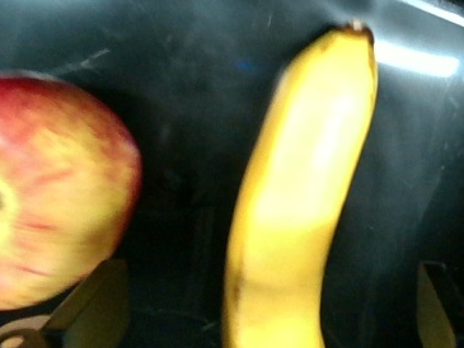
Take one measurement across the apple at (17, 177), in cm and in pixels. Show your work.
Real size ≈ 6.8 cm
Endpoints: (17, 78), (17, 309)
Size in the image = 309 − 78 = 231 px
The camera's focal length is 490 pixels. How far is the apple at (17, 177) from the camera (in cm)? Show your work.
Depth = focal length × real size ÷ size in the image = 490 × 6.8 ÷ 231 = 14.4 cm
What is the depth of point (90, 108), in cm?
16.1
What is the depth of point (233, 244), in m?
0.165
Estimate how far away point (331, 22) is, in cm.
20.6
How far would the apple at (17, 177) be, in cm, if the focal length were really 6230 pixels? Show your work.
Depth = focal length × real size ÷ size in the image = 6230 × 6.8 ÷ 231 = 183.4 cm
